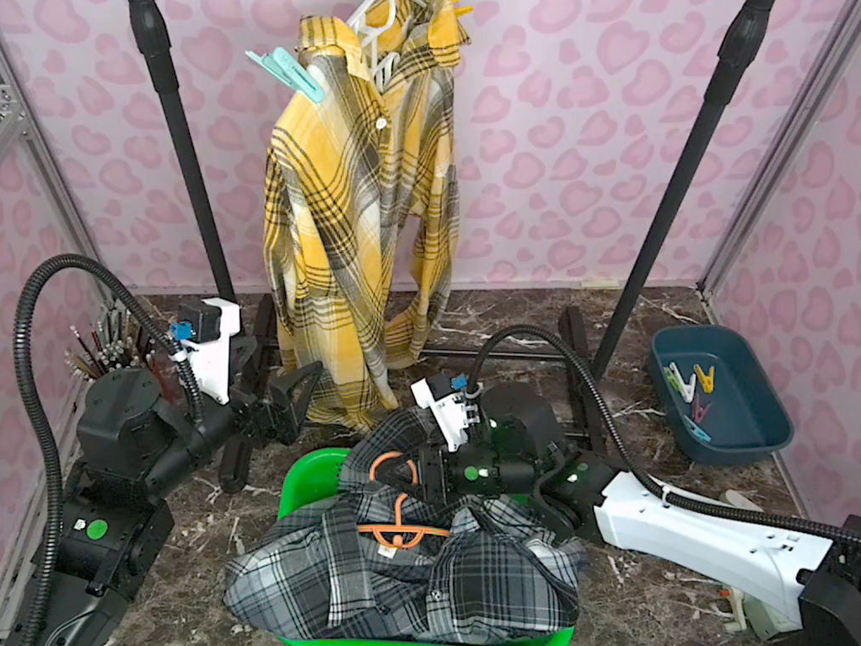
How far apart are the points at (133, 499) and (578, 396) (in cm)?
74.3
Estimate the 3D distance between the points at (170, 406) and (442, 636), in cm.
42.2
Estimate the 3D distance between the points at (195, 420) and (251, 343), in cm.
15.6
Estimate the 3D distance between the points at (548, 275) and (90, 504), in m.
0.99
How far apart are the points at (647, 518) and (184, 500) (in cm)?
67.5
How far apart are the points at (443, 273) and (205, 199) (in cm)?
37.9
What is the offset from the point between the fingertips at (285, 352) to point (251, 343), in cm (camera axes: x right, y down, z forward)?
-4.0, -1.0, 2.1
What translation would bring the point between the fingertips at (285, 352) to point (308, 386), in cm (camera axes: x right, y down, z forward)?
2.9, 3.3, -4.0
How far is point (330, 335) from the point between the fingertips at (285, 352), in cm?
7.1
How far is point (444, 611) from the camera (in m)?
0.72
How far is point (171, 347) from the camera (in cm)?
53.7
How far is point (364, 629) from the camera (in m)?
0.73
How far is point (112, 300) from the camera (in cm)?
126.1
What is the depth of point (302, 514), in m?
0.84
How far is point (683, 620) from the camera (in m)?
0.85
